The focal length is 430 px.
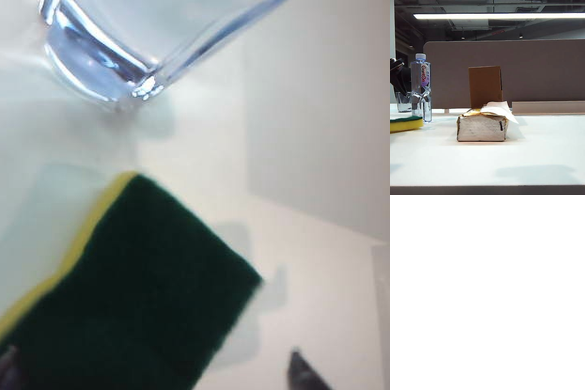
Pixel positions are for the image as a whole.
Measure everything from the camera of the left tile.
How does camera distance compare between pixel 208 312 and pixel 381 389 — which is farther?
pixel 381 389

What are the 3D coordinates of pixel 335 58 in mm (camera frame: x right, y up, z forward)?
(81, 79, 247)

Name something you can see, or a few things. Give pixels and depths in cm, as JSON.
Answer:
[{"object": "sponge", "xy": [131, 299], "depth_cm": 17.4}]

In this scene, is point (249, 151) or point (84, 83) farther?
point (249, 151)

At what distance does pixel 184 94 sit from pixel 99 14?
0.074 m

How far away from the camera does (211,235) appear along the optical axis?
200 mm

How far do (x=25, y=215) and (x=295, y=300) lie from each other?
0.451ft

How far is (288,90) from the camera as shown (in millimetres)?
229

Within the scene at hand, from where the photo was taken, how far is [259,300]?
8.26 inches

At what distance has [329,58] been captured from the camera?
9.63 inches

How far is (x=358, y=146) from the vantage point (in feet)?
0.820

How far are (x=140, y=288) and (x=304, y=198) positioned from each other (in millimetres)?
104

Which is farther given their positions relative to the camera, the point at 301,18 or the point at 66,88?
the point at 301,18

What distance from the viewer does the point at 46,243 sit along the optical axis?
16.6cm

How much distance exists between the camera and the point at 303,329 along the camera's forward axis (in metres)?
0.221

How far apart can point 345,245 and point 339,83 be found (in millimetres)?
93

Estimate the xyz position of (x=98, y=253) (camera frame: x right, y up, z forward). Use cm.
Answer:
(-3.9, -2.4, 17.2)

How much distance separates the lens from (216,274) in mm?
198
